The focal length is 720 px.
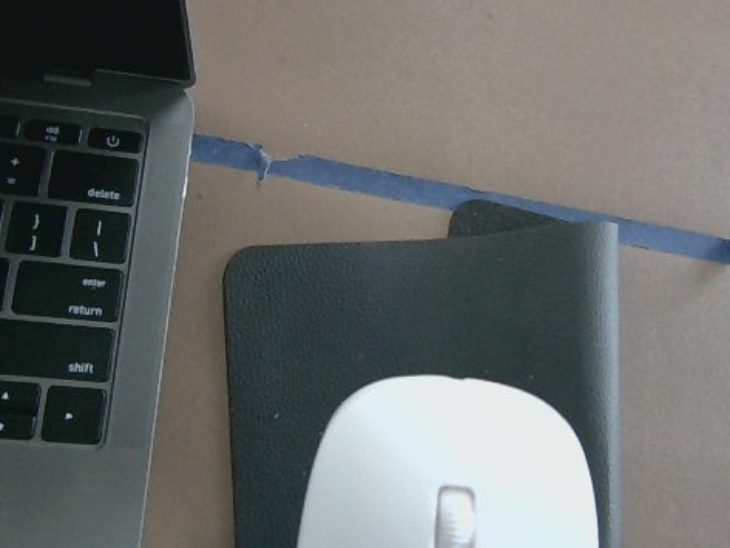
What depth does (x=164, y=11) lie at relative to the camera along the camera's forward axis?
20.6 cm

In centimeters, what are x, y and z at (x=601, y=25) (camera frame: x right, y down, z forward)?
(9.3, -9.8, 28.6)

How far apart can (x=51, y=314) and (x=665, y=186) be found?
0.224m

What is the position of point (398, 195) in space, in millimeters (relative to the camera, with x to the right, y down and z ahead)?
(12, -28, 258)

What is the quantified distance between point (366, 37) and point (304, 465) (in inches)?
6.12

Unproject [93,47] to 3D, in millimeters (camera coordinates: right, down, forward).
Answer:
(-84, -70, 226)

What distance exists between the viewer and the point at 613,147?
276mm

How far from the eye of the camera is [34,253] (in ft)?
0.743

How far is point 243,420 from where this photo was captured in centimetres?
23.2

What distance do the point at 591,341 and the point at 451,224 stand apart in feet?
0.208

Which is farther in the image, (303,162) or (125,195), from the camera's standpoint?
(303,162)

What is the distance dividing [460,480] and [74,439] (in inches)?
5.48

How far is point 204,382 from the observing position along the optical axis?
0.770ft

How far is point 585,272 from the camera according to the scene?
0.248 metres

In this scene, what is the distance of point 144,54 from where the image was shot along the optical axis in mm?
230

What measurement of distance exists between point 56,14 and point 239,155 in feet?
0.230

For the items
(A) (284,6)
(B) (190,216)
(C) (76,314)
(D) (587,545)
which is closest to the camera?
(D) (587,545)

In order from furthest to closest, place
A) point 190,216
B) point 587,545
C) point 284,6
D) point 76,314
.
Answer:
1. point 284,6
2. point 190,216
3. point 76,314
4. point 587,545

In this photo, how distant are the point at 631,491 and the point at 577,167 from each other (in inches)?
4.71

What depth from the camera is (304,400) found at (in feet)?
0.775

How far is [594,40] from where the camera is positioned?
0.933ft

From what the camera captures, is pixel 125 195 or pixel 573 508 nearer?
pixel 573 508

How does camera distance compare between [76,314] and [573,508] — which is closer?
[573,508]
